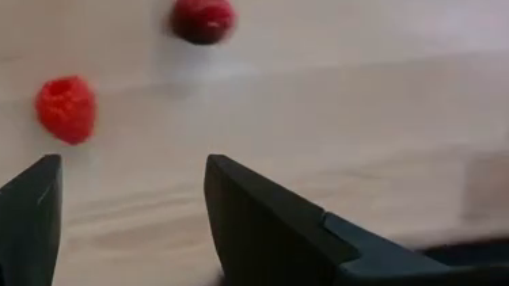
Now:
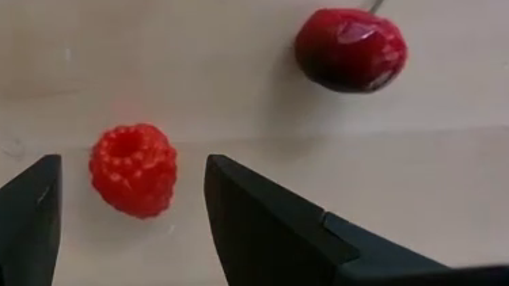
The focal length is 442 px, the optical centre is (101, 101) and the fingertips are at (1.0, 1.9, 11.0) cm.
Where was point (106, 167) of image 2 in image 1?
[46, 103]
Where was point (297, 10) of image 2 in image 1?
out of view
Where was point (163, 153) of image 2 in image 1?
[86, 93]
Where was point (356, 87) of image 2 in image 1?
[212, 42]
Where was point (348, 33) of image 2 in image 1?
[200, 6]
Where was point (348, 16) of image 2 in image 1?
out of view
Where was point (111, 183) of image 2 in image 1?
[50, 114]
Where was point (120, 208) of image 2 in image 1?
[56, 135]
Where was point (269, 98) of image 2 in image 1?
[155, 53]
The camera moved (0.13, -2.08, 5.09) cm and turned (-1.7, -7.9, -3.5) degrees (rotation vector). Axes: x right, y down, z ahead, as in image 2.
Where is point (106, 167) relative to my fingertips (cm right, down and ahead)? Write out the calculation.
In image 1: (46, 103)
Lens distortion: small
Without the rotation = (46, 103) rotated by (1.7, 7.9, 3.5) degrees = (108, 88)
Shift in y = 88 − 167 = -79 px
Pixels from centre = 88 − 101 = -13 px
Depth = (focal length × move down − pixels from centre × move ahead) / shift = (442 × (-2.08) − (-13) × 5.09) / (-79) = (-919.36 − (-66.17)) / (-79) = -853.19 / (-79) = 10.8 cm
Right of the camera = (x − centre x) × depth / focal length = (106 − 101) × 10.8 / 442 = 0.1 cm
Down from the camera = (y − centre y) × depth / focal length = (167 − 101) × 10.8 / 442 = 1.6 cm
From the fingertips = (right, down, depth) − fingertips = (0.1, 1.6, 10.8) − (1.0, 1.9, 11.0) = (-0.9, -0.3, -0.2) cm
Between the fingers? yes
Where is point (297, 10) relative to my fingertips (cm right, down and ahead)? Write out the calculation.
In image 1: out of view, so can't triangulate
Depth ≈ 11.4 cm
Right of the camera = (x − centre x) × depth / focal length = (297 − 101) × 11.4 / 442 = 5.1 cm
Down from the camera = (y − centre y) × depth / focal length = (10 − 101) × 11.4 / 442 = -2.3 cm
From the fingertips = (right, down, depth) − fingertips = (5.1, -2.3, 11.4) − (1.0, 1.9, 11.0) = (4.1, -4.2, 0.4) cm
Between the fingers? no
